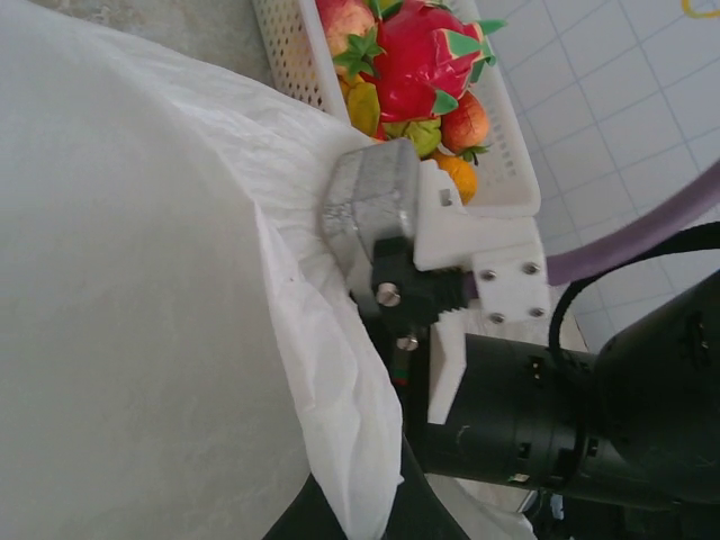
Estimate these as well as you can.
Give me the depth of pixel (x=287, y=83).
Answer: I'd estimate 37.1 centimeters.
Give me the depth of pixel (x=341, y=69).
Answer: I'd estimate 32.1 centimeters.
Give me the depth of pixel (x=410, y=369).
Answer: I'd estimate 15.4 centimeters.
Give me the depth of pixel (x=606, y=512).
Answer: I'd estimate 43.9 centimeters.
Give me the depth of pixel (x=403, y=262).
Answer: I'd estimate 11.2 centimeters.
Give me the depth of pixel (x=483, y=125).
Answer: I'd estimate 43.7 centimeters.
